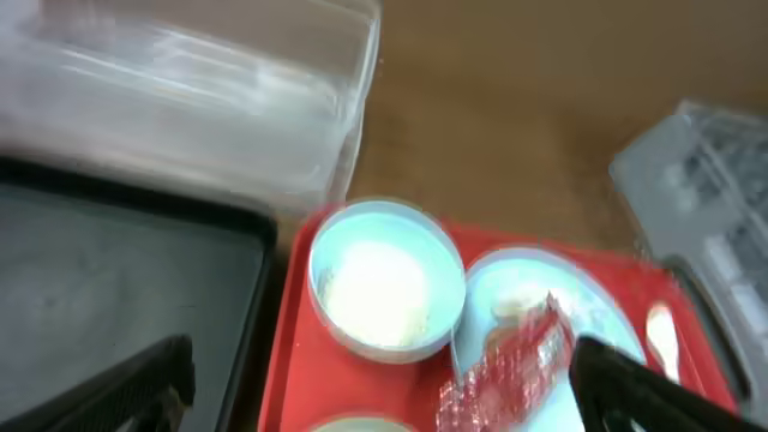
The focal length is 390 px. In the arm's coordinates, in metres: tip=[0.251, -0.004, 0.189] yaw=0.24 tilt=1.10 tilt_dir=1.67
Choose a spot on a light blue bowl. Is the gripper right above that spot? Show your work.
Light blue bowl: pixel (375, 221)
Where the gripper would land: below the image
Gap right in the image ~ 0.039 m
Gap up in the image ~ 0.157 m
Image right, in the arm's axes = (cos(yaw), sin(yaw)) = (cos(0.24), sin(0.24)) = (0.971, 0.238)
Image up, in the arm's axes = (-sin(yaw), cos(yaw)) = (-0.238, 0.971)
Move = gap right * image right + gap up * image up = 0.039 * (0.971, 0.238) + 0.157 * (-0.238, 0.971) = (0.001, 0.162) m
Target = tip + move = (0.251, -0.004) + (0.001, 0.162) = (0.252, 0.158) m
Length of the move = sqrt(0.001**2 + 0.162**2) = 0.162 m
Lined up (within 0.02 m)? 0.162 >= 0.02, so no
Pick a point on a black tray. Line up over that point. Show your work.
Black tray: pixel (135, 264)
Where the gripper would land: below the image
Gap right in the image ~ -0.133 m
Gap up in the image ~ 0.108 m
Image right, in the arm's axes = (cos(yaw), sin(yaw)) = (cos(0.24), sin(0.24)) = (0.971, 0.238)
Image up, in the arm's axes = (-sin(yaw), cos(yaw)) = (-0.238, 0.971)
Move = gap right * image right + gap up * image up = -0.133 * (0.971, 0.238) + 0.108 * (-0.238, 0.971) = (-0.155, 0.073) m
Target = tip + move = (0.251, -0.004) + (-0.155, 0.073) = (0.096, 0.069) m
Length of the move = sqrt((-0.155)**2 + 0.073**2) = 0.171 m
Lined up to begin with (within 0.02 m)? 0.171 >= 0.02, so no
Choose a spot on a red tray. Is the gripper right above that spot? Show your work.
Red tray: pixel (327, 384)
Where the gripper would land: below the image
Gap right in the image ~ 0.015 m
Gap up in the image ~ 0.036 m
Image right, in the arm's axes = (cos(yaw), sin(yaw)) = (cos(0.24), sin(0.24)) = (0.971, 0.238)
Image up, in the arm's axes = (-sin(yaw), cos(yaw)) = (-0.238, 0.971)
Move = gap right * image right + gap up * image up = 0.015 * (0.971, 0.238) + 0.036 * (-0.238, 0.971) = (0.006, 0.039) m
Target = tip + move = (0.251, -0.004) + (0.006, 0.039) = (0.257, 0.035) m
Length of the move = sqrt(0.006**2 + 0.039**2) = 0.039 m
Lined up (within 0.02 m)? 0.039 >= 0.02, so no
